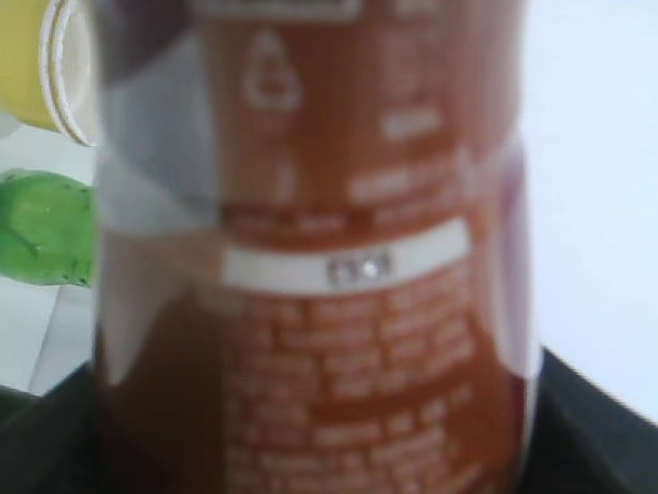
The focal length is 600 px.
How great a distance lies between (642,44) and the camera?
416mm

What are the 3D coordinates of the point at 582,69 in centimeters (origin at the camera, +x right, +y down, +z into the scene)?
(17.4, -12.2, 41.4)

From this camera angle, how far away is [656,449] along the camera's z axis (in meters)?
0.07

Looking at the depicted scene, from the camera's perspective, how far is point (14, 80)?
23.5cm

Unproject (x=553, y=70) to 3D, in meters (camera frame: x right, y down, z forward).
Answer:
(0.153, -0.121, 0.411)

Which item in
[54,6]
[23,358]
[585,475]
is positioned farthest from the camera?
[23,358]

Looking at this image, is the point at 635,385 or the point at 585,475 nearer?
the point at 585,475

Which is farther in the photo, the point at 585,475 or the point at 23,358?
the point at 23,358

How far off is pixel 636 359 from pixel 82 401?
442 millimetres

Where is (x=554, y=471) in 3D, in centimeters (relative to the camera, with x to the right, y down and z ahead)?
(3.0, 2.9, 8.1)

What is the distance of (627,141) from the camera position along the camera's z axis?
42.2 centimetres

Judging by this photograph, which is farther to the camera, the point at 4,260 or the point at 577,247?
the point at 577,247

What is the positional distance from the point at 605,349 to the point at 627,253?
7.1cm

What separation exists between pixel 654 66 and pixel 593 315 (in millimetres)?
179

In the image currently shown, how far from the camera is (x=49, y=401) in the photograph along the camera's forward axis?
8.5 centimetres

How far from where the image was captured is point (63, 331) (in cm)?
38.7

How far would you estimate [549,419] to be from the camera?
0.08m

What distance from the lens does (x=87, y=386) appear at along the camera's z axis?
8.8cm

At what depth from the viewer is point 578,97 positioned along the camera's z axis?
1.364 ft

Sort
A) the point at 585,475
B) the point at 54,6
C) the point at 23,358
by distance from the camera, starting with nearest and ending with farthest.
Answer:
the point at 585,475 < the point at 54,6 < the point at 23,358

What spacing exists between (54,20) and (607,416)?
234 mm

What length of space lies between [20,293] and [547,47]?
1.203ft

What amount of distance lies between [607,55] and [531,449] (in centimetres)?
39.9
